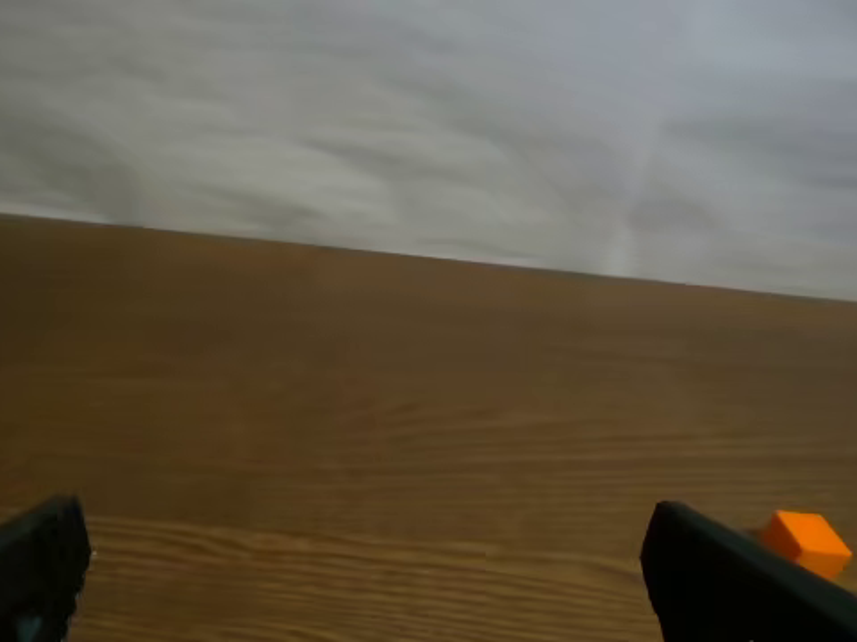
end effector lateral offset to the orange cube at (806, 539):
right 22 cm
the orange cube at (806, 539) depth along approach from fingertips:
16 cm
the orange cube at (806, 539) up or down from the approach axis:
down
